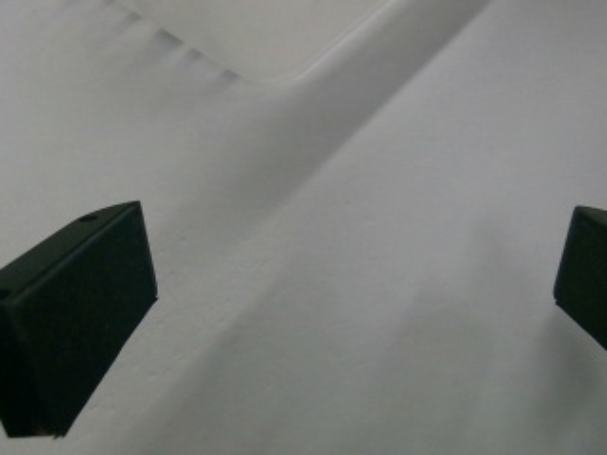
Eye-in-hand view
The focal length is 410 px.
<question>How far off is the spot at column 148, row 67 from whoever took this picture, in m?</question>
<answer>It's about 0.193 meters away.</answer>
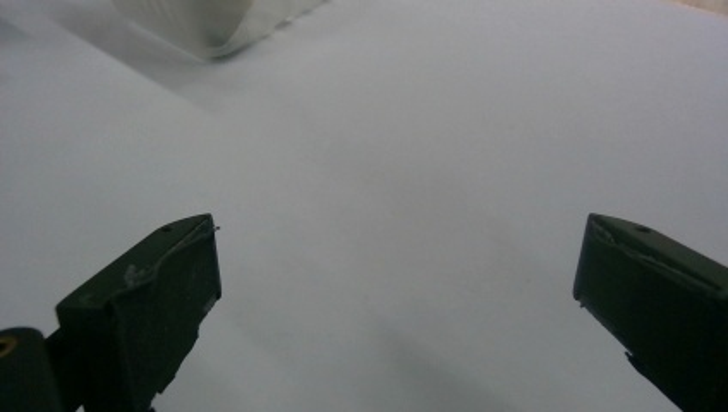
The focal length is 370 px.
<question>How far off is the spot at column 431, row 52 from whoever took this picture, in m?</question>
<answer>It's about 0.283 meters away.</answer>
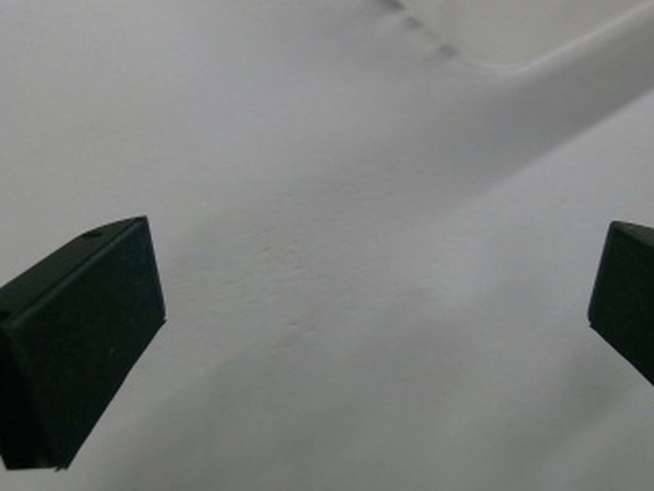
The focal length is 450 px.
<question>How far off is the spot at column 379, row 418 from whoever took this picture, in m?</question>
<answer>It's about 0.114 meters away.</answer>
